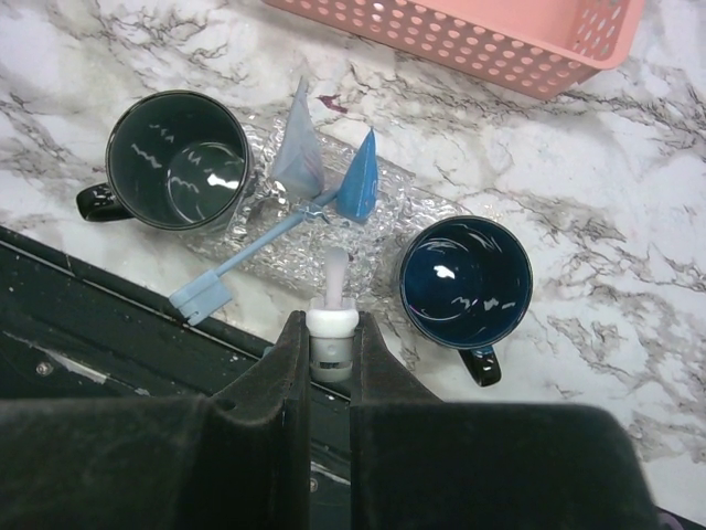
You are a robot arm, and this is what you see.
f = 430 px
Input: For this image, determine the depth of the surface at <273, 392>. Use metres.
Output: 0.082 metres.
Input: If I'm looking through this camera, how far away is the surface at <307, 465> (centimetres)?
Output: 8.7 centimetres.
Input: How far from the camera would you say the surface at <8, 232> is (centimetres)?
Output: 35.6 centimetres.
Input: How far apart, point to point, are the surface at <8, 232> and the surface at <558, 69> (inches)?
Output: 18.1 inches.
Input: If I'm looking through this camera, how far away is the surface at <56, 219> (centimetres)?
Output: 35.8 centimetres.
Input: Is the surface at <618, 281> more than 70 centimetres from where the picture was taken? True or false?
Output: False.
